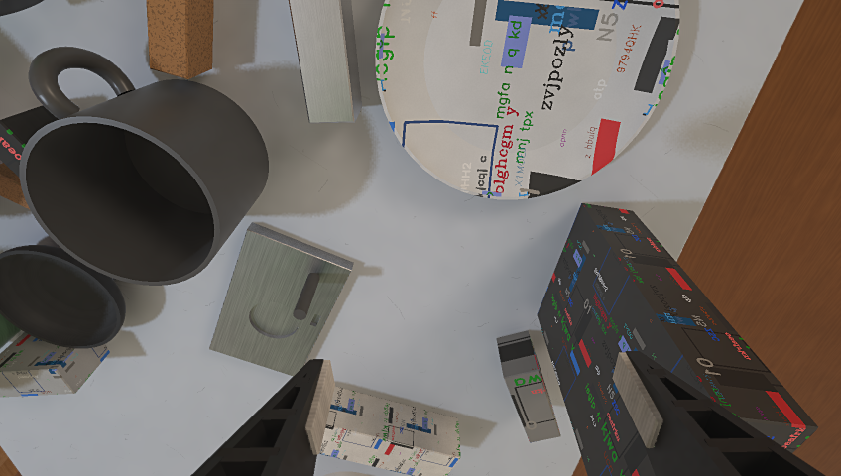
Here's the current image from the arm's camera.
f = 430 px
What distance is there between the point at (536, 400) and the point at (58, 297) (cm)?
38
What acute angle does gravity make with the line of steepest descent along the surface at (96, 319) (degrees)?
58
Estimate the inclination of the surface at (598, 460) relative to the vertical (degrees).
0
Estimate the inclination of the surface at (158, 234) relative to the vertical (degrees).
0
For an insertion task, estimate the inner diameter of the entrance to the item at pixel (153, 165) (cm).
9
